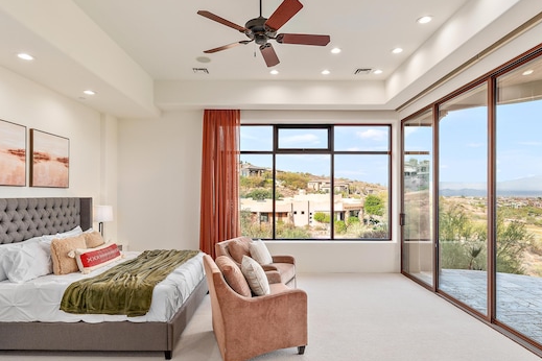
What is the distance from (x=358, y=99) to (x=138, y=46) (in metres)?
3.31

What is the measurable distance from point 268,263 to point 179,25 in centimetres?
296

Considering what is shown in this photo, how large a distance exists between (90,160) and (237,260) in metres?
2.88

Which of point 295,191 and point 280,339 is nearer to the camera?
point 280,339

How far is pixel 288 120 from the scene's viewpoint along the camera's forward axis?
5.96m

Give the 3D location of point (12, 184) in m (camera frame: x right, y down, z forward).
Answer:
(-2.74, 0.04, 3.53)

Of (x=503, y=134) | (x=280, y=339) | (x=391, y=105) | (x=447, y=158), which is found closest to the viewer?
(x=280, y=339)

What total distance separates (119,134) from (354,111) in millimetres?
4129

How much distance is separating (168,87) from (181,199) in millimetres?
1886

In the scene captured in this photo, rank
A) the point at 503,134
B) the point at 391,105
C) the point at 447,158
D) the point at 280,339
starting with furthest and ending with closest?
the point at 391,105 > the point at 447,158 > the point at 503,134 > the point at 280,339

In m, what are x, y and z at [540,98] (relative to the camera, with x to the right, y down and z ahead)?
(2.38, -0.72, 3.03)

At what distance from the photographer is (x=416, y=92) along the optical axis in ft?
16.0

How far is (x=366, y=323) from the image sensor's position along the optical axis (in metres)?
3.56

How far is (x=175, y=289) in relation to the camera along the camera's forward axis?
3019 mm

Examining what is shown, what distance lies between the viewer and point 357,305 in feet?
13.7

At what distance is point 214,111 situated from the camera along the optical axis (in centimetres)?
577

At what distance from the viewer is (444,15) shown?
3408 mm

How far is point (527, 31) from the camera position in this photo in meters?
2.94

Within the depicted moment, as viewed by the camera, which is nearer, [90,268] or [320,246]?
[90,268]

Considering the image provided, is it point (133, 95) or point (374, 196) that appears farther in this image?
point (374, 196)

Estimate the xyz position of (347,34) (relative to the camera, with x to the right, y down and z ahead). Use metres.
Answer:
(0.86, -1.64, 3.85)

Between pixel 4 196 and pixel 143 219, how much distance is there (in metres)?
2.45

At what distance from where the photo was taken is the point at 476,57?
141 inches
